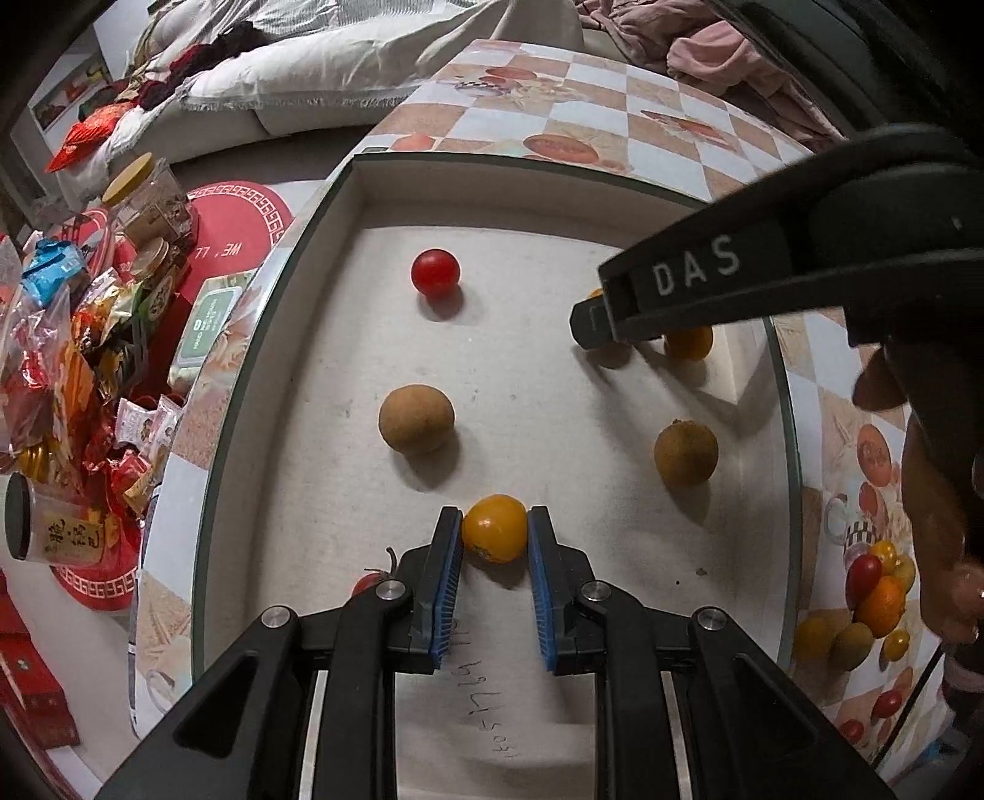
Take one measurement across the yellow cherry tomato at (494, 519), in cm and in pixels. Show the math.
Real size ≈ 2.2 cm
Opposite edges: (494, 495), (494, 562)
Apparent size = 562 − 495 = 67 px
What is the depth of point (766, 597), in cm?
10.9
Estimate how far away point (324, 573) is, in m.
0.121
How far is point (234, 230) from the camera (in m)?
0.430
